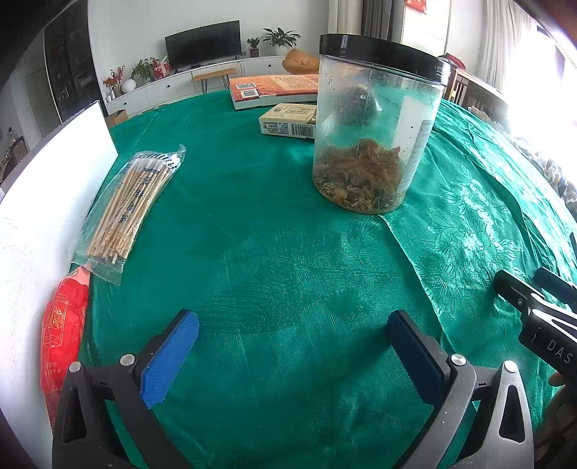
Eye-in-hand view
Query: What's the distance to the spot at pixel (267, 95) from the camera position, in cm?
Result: The depth is 28.2 centimeters.
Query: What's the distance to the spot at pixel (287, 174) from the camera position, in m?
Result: Maybe 0.184 meters.
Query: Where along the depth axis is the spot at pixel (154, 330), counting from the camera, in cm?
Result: 10.4 centimeters from the camera.
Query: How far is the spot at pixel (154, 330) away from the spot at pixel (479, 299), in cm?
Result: My estimate is 21.1 centimeters.
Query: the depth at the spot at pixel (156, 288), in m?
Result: 0.120 meters, roughly.
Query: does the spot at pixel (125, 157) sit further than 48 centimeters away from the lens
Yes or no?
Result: No.
